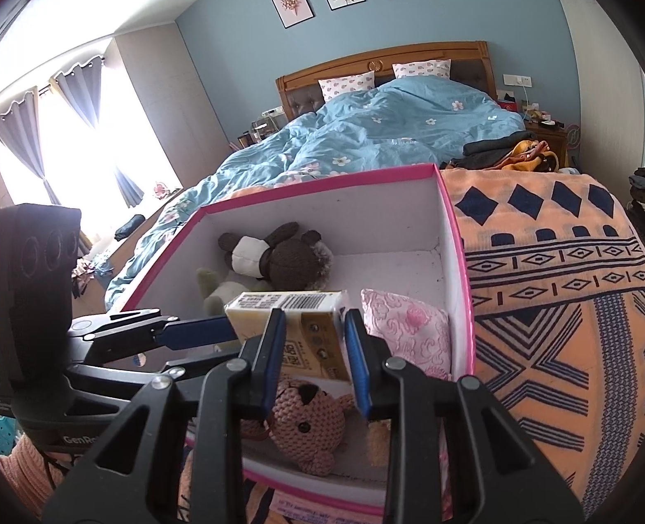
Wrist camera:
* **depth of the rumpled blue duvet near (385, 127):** 40 inches
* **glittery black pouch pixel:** can't see any glittery black pouch
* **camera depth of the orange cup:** not in frame
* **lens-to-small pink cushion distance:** 6 inches
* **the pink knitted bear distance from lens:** 5 inches
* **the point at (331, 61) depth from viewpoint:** 61 inches
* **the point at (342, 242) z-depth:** 12 inches
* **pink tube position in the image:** not visible
